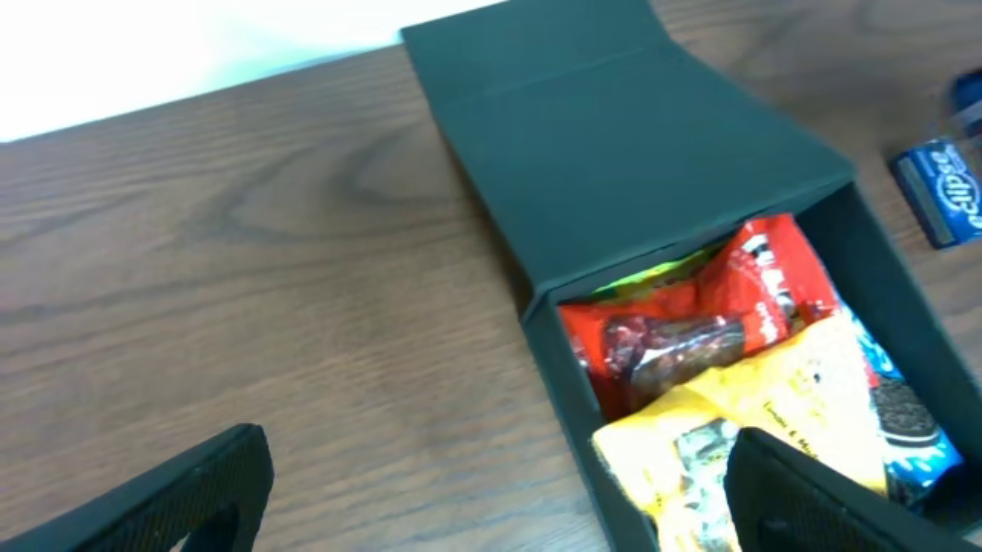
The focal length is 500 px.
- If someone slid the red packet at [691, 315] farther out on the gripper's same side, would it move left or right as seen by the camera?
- Right.
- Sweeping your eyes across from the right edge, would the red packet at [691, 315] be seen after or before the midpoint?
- Before.
